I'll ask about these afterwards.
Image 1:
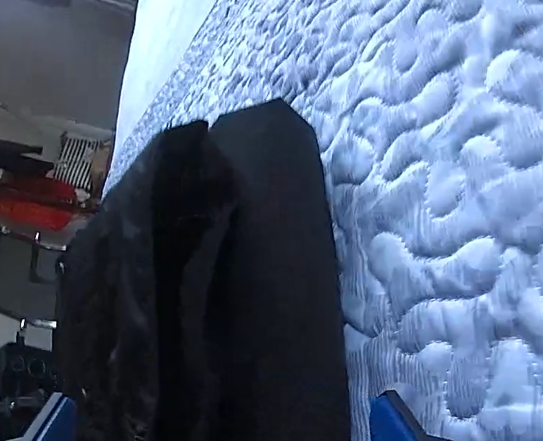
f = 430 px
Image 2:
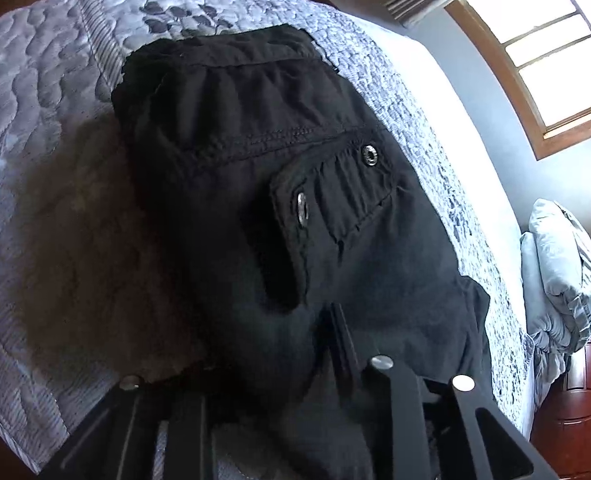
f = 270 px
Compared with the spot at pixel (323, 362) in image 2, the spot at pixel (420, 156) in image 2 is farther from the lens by 274 millimeters.
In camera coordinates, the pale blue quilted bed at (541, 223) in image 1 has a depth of 105 millimeters.
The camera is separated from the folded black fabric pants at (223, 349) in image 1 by 151 millimeters.
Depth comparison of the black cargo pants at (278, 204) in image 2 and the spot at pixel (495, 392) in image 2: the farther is the spot at pixel (495, 392) in image 2.
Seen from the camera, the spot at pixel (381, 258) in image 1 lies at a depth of 160 millimeters.
